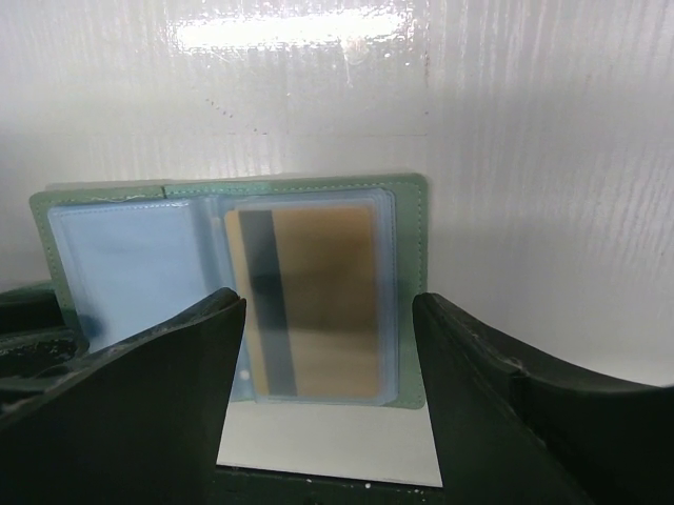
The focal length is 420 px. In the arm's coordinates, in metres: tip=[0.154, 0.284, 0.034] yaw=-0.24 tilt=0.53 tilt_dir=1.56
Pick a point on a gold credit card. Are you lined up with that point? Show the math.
Gold credit card: pixel (305, 262)
Spot straight below the gripper: (337, 281)
Error right in the image: about -0.012 m
Error up in the image: about 0.007 m
Image right, in the arm's axes = (cos(yaw), sin(yaw)) = (cos(-0.24), sin(-0.24)) = (0.971, -0.238)
Image up, in the arm's axes = (-sin(yaw), cos(yaw)) = (0.238, 0.971)
Move = error right * image right + error up * image up = -0.012 * (0.971, -0.238) + 0.007 * (0.238, 0.971) = (-0.010, 0.010) m
New position = tip + move = (0.154, 0.284) + (-0.010, 0.010) = (0.144, 0.294) m
Distance to move = sqrt((-0.010)^2 + 0.010^2) = 0.014 m
Lined up (within 0.02 m)? 0.014 < 0.02, so yes
